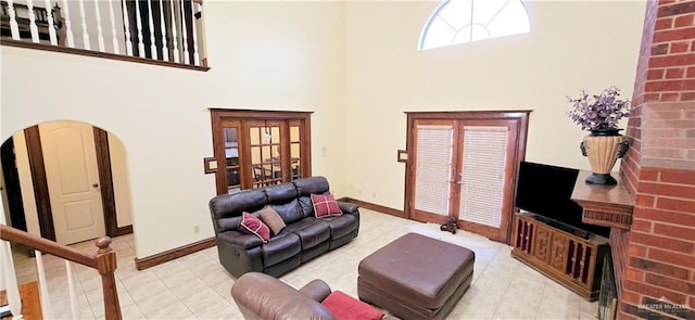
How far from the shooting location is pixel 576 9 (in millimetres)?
3463

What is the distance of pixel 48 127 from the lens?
384cm

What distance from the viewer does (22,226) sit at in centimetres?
379

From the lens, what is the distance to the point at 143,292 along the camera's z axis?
119 inches

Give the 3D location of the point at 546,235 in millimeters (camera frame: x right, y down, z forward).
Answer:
(2367, 903, 3379)

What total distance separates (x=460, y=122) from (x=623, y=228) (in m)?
3.08

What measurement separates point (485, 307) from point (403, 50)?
413cm

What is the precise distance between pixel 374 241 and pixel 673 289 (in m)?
3.23

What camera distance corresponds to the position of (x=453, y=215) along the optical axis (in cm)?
482

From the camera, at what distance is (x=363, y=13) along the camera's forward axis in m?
5.52

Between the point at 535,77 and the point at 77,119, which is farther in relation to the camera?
the point at 535,77

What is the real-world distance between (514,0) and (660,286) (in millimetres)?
4001

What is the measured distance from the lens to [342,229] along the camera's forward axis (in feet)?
13.2

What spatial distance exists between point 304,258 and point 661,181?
3.26 metres

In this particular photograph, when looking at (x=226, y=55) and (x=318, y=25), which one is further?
(x=318, y=25)

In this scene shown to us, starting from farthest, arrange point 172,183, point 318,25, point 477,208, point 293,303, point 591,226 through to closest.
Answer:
point 318,25
point 477,208
point 172,183
point 591,226
point 293,303

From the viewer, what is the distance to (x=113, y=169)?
438 centimetres

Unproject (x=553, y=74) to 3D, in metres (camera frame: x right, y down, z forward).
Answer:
(2.67, -1.12, 3.70)

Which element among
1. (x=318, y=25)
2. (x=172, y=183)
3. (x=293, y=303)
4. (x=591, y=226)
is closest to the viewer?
(x=293, y=303)

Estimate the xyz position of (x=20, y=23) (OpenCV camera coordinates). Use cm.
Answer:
(-394, -165, 343)

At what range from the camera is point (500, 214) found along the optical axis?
4336 millimetres

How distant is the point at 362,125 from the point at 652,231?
463 centimetres

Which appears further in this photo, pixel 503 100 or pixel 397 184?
pixel 397 184
